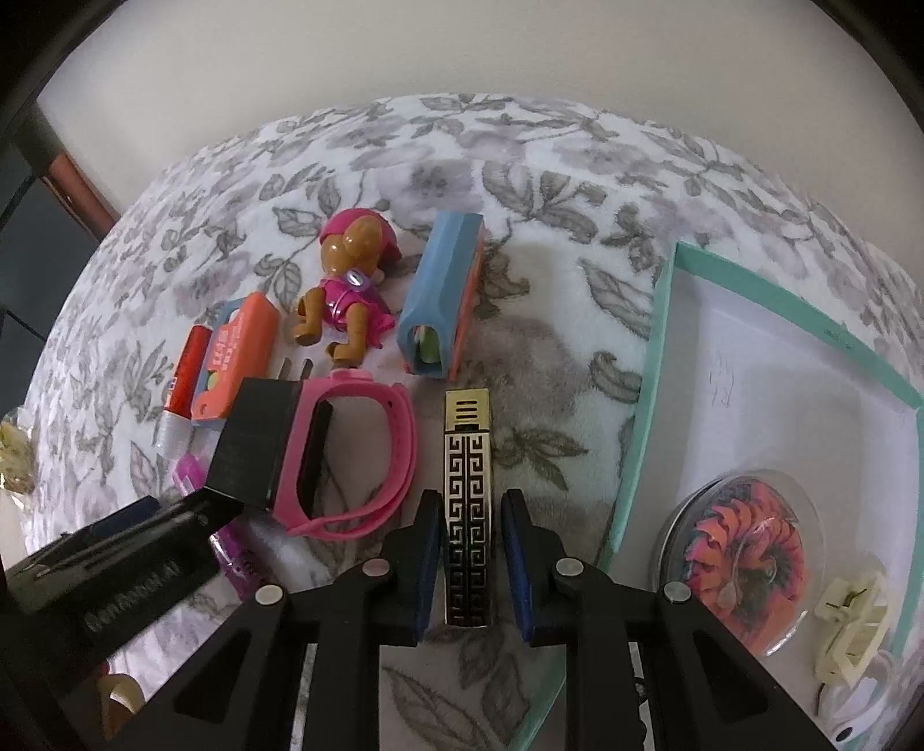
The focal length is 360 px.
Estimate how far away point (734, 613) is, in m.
0.074
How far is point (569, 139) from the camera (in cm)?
20.0
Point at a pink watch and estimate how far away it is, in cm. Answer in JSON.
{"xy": [352, 456], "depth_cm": 13.8}
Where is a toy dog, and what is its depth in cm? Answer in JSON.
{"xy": [346, 288], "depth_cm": 13.9}
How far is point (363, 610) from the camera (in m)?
0.063
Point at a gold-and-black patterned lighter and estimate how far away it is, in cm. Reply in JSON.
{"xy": [467, 509], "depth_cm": 10.8}
